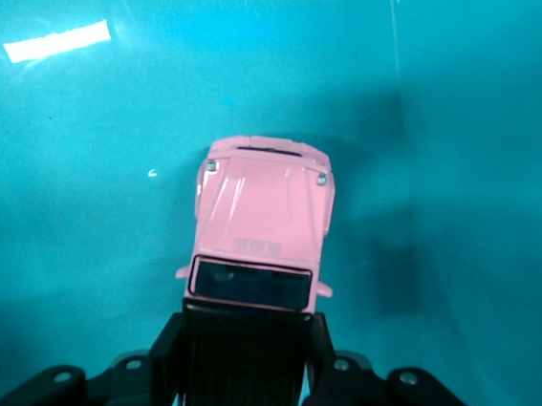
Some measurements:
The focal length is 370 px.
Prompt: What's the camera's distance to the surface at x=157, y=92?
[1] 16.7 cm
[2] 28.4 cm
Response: 1

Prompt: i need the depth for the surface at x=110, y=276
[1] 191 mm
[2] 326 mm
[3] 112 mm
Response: 1

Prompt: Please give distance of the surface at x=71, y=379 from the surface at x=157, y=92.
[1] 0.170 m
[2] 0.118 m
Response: 2

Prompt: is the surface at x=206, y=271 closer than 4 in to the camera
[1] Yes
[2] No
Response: 2

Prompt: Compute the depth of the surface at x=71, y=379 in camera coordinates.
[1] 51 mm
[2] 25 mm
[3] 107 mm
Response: 3

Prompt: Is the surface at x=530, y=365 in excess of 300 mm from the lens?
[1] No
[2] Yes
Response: 1

